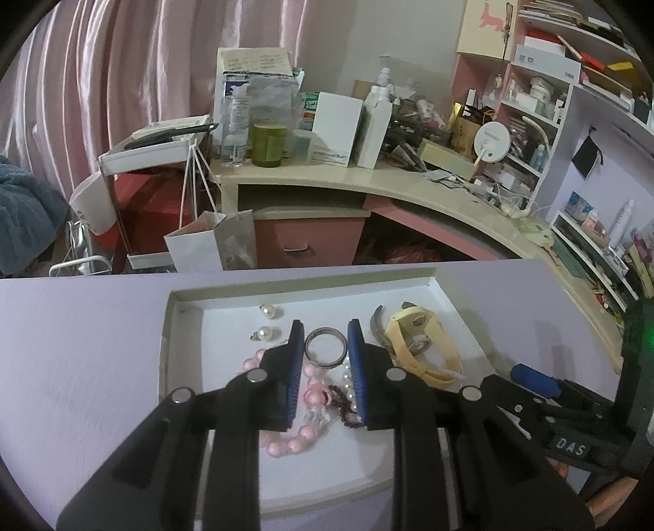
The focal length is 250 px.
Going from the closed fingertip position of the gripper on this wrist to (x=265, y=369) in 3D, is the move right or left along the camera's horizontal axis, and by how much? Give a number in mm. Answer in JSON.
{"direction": "left", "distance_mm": 21}

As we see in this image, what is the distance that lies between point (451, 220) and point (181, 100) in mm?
882

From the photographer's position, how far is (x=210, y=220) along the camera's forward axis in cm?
48.6

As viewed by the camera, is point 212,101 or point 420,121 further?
point 420,121

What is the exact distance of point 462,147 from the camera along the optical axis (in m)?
0.827

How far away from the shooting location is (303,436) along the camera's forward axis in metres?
0.150

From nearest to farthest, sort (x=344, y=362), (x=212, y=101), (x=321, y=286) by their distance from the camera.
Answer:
1. (x=344, y=362)
2. (x=321, y=286)
3. (x=212, y=101)

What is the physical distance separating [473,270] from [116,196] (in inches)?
28.86

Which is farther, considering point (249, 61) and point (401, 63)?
point (401, 63)

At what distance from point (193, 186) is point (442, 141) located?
908mm

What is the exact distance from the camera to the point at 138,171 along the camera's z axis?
0.507 m

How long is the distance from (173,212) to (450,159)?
0.850m

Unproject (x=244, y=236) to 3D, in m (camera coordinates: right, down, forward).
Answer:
(-0.182, -0.068, 0.537)

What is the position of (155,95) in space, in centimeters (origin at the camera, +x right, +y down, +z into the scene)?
(-53.8, -54.0, 51.0)

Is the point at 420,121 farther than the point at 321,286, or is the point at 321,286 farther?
the point at 420,121

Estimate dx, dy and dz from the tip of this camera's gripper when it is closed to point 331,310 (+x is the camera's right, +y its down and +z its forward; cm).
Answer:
(0.6, 0.8, 11.6)

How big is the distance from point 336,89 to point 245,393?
3.186ft

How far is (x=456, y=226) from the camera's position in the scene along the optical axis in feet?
2.027

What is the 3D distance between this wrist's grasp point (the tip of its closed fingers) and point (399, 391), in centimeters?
6.6

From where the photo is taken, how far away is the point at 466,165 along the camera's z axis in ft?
2.452

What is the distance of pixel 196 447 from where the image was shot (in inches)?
2.07

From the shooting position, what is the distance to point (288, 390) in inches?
2.93

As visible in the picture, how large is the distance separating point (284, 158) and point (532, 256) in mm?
687

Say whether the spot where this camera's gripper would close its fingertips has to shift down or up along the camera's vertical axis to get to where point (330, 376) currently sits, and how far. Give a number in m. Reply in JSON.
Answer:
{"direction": "down", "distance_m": 0.056}

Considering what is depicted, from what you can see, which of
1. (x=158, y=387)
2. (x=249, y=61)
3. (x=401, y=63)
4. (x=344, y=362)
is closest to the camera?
(x=158, y=387)

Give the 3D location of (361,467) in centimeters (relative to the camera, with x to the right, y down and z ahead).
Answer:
(2.6, 14.5, 13.7)

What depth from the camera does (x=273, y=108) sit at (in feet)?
1.588
